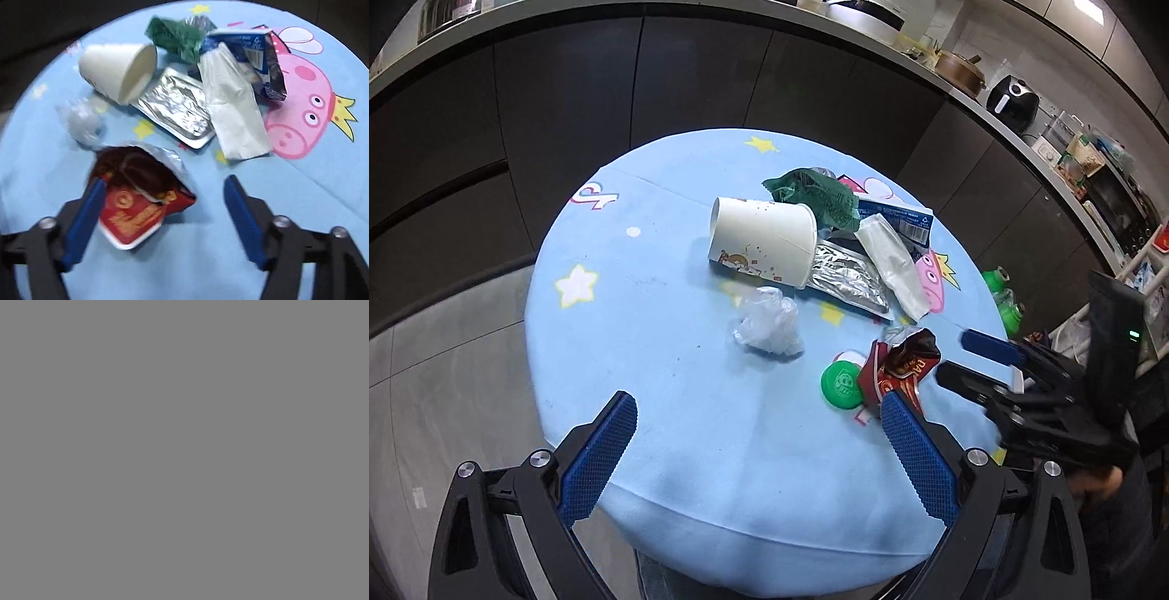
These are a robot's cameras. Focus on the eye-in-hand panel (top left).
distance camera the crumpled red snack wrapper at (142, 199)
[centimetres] About 17 centimetres.
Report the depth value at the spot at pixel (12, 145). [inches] Looks like 9 inches.
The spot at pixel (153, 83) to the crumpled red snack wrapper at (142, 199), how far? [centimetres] Looks like 14 centimetres.
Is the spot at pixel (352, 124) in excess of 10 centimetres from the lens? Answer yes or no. Yes
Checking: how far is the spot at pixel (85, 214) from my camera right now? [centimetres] Close to 8 centimetres.
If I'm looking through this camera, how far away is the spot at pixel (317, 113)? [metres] Estimated at 0.20 metres.
